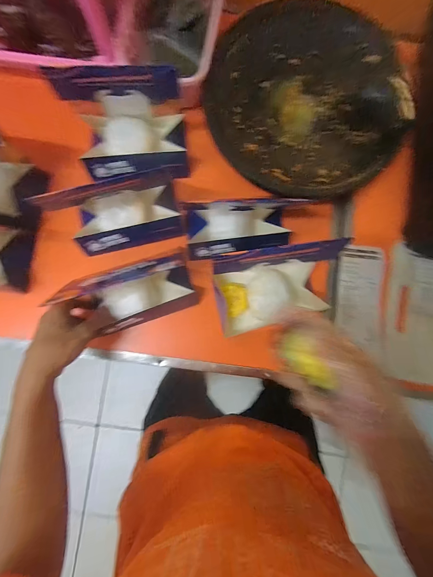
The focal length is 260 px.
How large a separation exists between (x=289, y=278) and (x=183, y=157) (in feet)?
0.919

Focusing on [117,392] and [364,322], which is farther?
[117,392]

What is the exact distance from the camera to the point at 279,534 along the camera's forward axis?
246 mm

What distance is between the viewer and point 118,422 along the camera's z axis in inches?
48.96

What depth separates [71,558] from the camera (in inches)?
42.36

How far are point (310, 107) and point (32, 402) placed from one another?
1.999ft

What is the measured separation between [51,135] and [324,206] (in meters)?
0.579

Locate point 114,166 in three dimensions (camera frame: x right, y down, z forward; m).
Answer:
(-0.172, -0.205, 0.443)

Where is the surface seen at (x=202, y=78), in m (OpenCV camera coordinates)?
(-0.021, -0.331, 0.416)

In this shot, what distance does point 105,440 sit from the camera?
1218mm

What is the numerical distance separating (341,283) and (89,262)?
48.6 centimetres

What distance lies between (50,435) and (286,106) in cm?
61.4

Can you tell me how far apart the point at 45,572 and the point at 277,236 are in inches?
19.81

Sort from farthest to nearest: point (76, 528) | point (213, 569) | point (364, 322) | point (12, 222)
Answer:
point (76, 528) > point (364, 322) > point (12, 222) > point (213, 569)

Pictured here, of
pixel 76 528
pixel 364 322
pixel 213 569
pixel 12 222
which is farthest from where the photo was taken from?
pixel 76 528

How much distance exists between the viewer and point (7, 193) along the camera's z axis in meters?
0.421

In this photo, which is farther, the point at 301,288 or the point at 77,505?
the point at 77,505

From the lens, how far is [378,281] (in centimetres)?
46.2

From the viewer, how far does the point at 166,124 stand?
437mm

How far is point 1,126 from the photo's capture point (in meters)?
0.513

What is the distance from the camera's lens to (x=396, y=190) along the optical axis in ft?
1.500

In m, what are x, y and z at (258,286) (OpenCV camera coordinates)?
(0.069, -0.003, 0.430)

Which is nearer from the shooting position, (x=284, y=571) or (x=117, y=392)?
(x=284, y=571)
